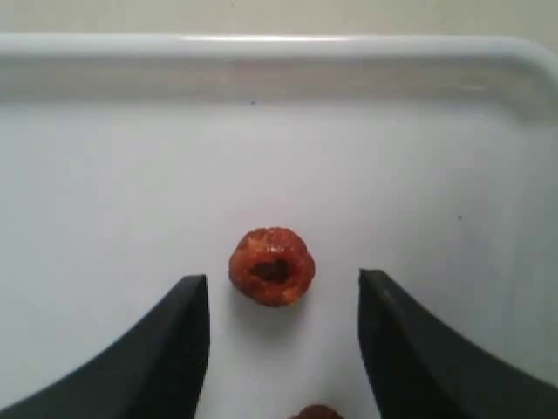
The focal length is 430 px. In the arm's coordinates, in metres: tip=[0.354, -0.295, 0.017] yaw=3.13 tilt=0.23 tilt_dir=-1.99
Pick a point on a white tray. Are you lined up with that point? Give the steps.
White tray: at (405, 152)
Going straight down, the gripper lands at: (279, 289)
Gap right in the image ~ 0.047 m
Gap up in the image ~ 0.041 m
Image right, in the arm's axes = (cos(yaw), sin(yaw)) = (cos(3.13), sin(3.13)) = (-1.000, 0.012)
Image up, in the arm's axes = (-sin(yaw), cos(yaw)) = (-0.012, -1.000)
Move = gap right * image right + gap up * image up = 0.047 * (-1.000, 0.012) + 0.041 * (-0.012, -1.000) = (-0.047, -0.040) m
Target = tip + move = (0.354, -0.295) + (-0.047, -0.040) = (0.307, -0.335) m
Distance to move = sqrt((-0.047)**2 + (-0.040)**2) = 0.062 m
Lined up (within 0.02 m)? 0.062 >= 0.02, so no
